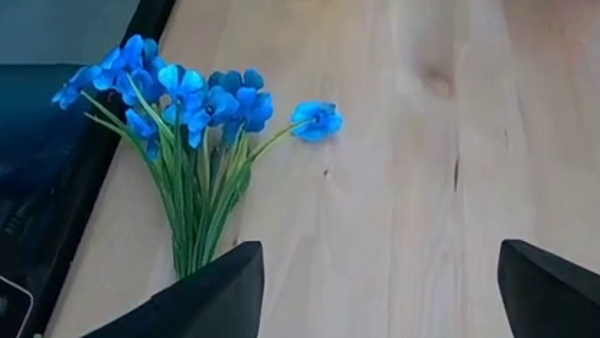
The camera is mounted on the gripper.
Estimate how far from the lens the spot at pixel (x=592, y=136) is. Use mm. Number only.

326

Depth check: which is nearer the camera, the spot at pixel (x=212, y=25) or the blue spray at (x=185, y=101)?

blue spray at (x=185, y=101)

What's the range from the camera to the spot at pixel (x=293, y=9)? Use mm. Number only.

405

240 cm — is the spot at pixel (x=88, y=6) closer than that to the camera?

yes

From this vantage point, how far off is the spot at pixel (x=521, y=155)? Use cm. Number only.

31.9

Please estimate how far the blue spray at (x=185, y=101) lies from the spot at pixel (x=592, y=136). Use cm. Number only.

28.4

